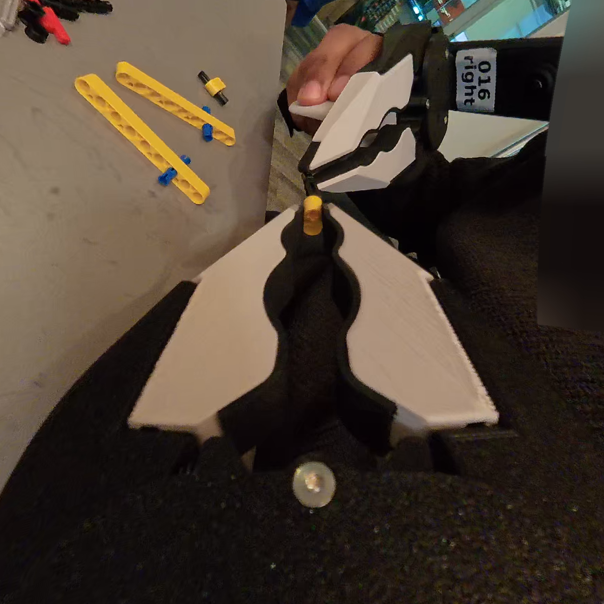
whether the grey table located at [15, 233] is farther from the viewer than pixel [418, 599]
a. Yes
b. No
a.
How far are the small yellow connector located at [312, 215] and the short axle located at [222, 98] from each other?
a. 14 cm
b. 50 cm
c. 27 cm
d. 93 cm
a.
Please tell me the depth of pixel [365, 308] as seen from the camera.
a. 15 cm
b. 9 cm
b.
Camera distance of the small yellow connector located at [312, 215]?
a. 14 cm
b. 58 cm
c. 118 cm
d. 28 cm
a.
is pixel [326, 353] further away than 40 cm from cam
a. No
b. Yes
a.
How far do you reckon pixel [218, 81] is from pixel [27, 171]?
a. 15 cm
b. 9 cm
a.
